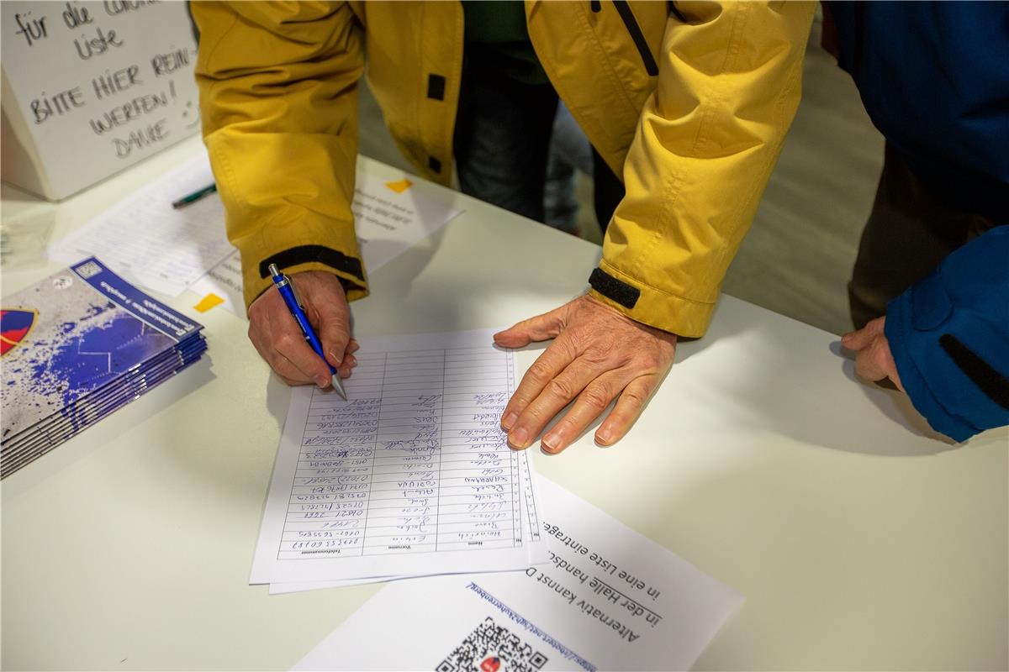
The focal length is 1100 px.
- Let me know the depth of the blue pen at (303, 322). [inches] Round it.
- It's 37 in away.
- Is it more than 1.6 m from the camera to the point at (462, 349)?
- No.
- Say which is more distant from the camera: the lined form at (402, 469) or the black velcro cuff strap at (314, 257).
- The black velcro cuff strap is deeper.
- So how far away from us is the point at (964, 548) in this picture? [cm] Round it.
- Looks like 80 cm.
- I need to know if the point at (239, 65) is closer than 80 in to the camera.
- Yes.
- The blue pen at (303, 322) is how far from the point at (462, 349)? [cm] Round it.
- Roughly 14 cm.
